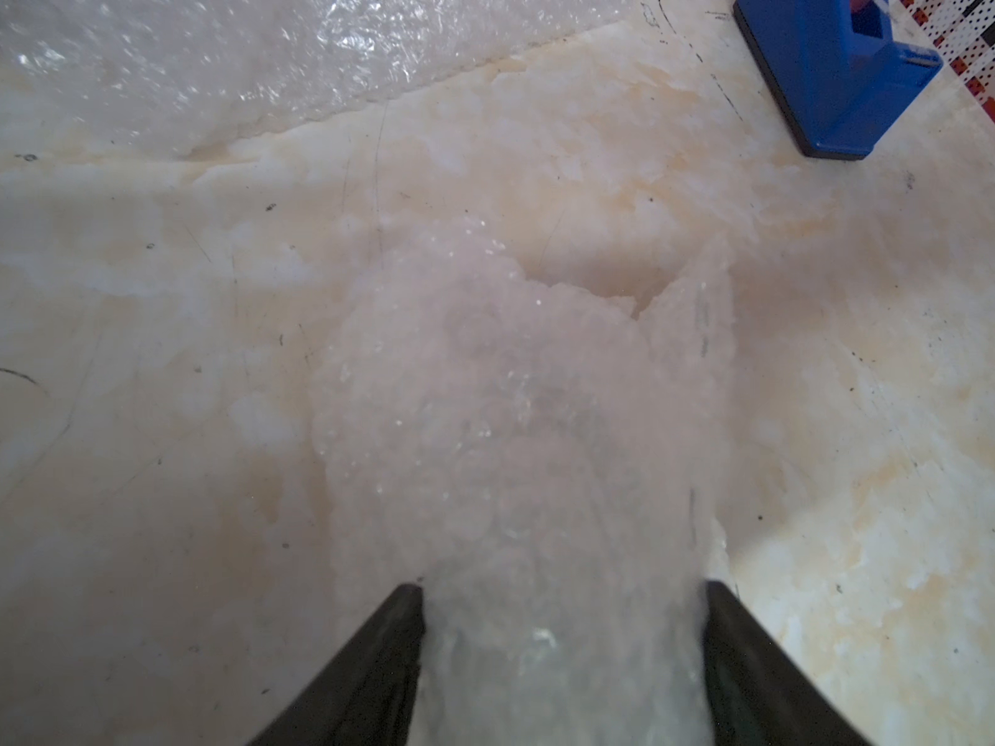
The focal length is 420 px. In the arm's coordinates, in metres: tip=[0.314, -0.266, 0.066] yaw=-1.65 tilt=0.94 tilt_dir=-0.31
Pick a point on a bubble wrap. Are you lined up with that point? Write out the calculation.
Bubble wrap: pixel (175, 76)
Where the gripper would land if lowered vertically: (507, 595)
Error right in the picture ≈ -0.121 m
Error up in the picture ≈ 0.138 m
Picture right, in the arm's axes = (cos(yaw), sin(yaw)) = (cos(-1.65), sin(-1.65)) = (-0.079, -0.997)
Picture up, in the arm's axes = (-sin(yaw), cos(yaw)) = (0.997, -0.079)
Move = error right × picture right + error up × picture up = -0.121 × (-0.079, -0.997) + 0.138 × (0.997, -0.079) = (0.147, 0.110) m
Target = tip + move = (0.314, -0.266) + (0.147, 0.110) = (0.461, -0.156) m
Distance to move = √(0.147² + 0.110²) = 0.184 m
Lined up (within 0.02 m)? 0.184 ≥ 0.02, so no
